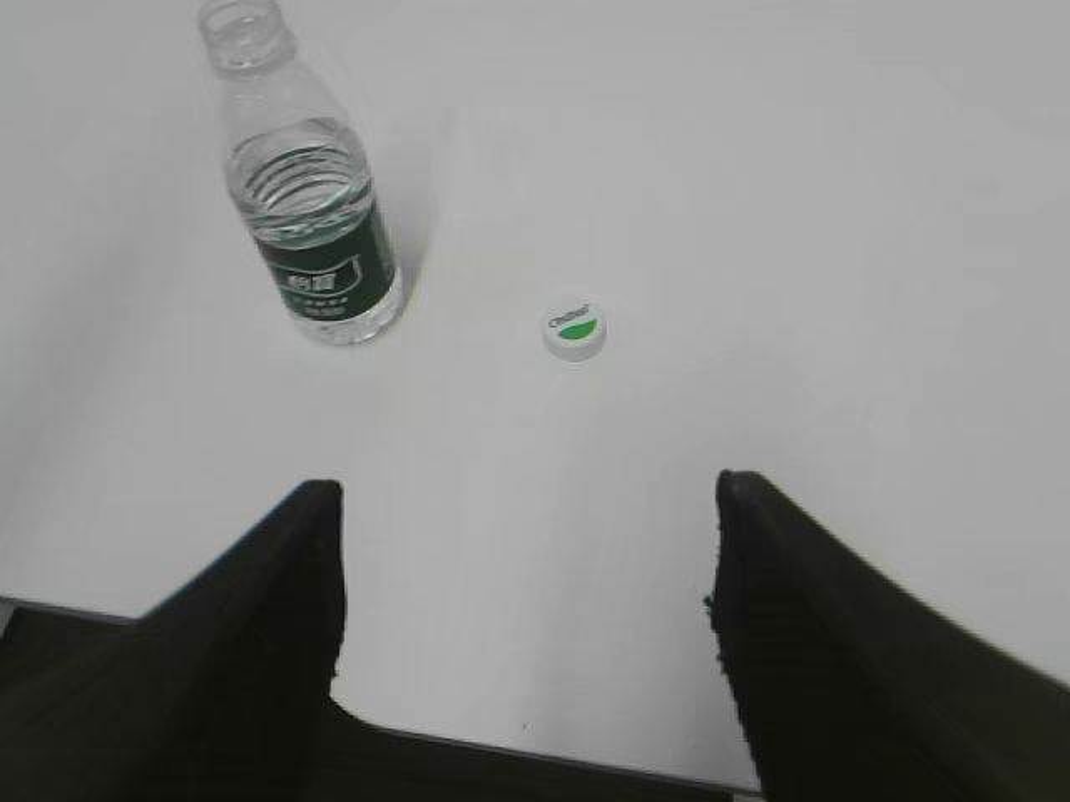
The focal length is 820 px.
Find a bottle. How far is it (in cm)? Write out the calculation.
Location: (298, 176)
Edges: (233, 196), (355, 137)
Span in pixels = √((355 − 233)² + (196 − 137)²) = 136 px
Real span ≈ 5.6 cm
Depth = focal length × real span ÷ span in pixels = 820 × 5.6 ÷ 136 = 33.8 cm
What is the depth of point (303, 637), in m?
0.101
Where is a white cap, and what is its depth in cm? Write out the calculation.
Location: (574, 324)
Edges: (542, 330), (606, 330)
Span in pixels = 606 − 542 = 64 px
Real span ≈ 3.1 cm
Depth = focal length × real span ÷ span in pixels = 820 × 3.1 ÷ 64 = 39.7 cm
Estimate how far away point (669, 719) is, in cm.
31.6
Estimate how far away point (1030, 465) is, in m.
0.367
